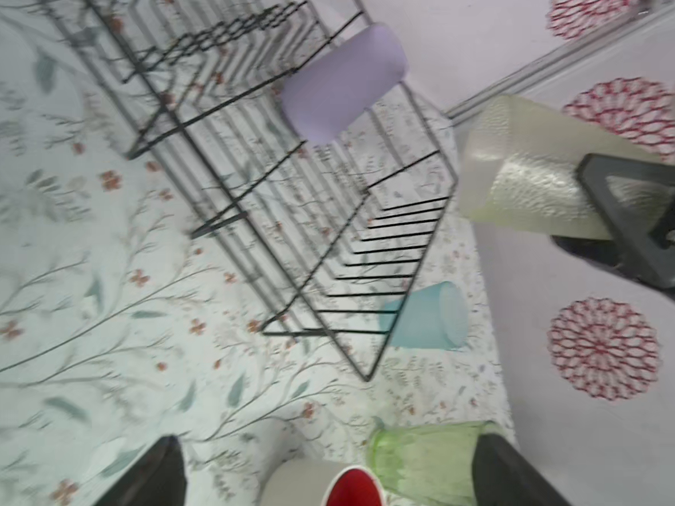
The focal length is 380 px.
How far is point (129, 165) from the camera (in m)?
0.33
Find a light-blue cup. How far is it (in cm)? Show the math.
Location: (433, 324)
Opposite edges: (401, 313), (467, 317)
Size in pixels = √((467 − 401)² + (317 − 313)²) = 66 px
Real size ≈ 8.3 cm
Depth = focal length × real size ÷ size in pixels = 380 × 8.3 ÷ 66 = 47.8 cm
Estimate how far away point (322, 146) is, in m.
0.53
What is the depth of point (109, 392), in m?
0.28
